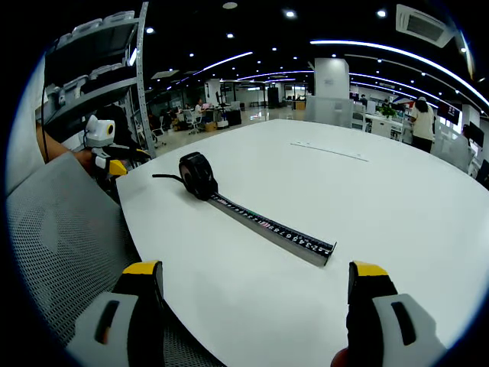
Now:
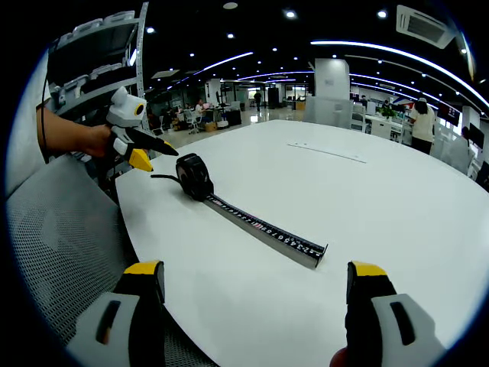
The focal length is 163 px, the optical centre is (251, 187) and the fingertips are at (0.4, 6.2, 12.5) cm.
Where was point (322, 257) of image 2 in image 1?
[330, 255]
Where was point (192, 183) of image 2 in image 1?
[195, 182]
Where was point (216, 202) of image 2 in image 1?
[221, 202]
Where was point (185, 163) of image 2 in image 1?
[188, 162]
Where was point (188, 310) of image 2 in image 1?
[189, 310]
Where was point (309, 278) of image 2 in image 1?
[314, 277]
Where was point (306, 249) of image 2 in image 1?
[315, 247]
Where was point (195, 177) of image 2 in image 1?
[199, 176]
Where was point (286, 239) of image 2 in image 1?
[295, 238]
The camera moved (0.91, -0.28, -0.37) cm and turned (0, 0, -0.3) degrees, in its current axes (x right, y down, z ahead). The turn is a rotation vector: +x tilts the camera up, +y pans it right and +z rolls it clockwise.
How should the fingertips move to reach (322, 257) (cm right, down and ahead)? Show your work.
Match in image 1: (330, 255)
Lens distortion: too large to triangulate
Depth by eye ≈ 17.5 cm
Right of the camera ≈ 8.8 cm
Down from the camera ≈ 8.7 cm
Offset = (right, down, depth) - fingertips = (8.8, 8.7, 17.5) - (0.4, 6.2, 12.5) = (8.4, 2.5, 5.0) cm
Between the fingers? no
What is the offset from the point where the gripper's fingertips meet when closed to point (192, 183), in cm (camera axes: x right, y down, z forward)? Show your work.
Match in image 1: (195, 182)
Lens distortion: small
Corrected for the turn = (195, 182) rotated by (0, 0, 0.3) degrees = (195, 182)
Disparity in x = 195 - 192 = 3 px, too small to triangulate
Depth by eye ≈ 30.1 cm
Right of the camera ≈ -11.5 cm
Down from the camera ≈ -0.6 cm
Offset = (right, down, depth) - fingertips = (-11.5, -0.6, 30.1) - (0.4, 6.2, 12.5) = (-11.9, -6.8, 17.6) cm
Between the fingers? no
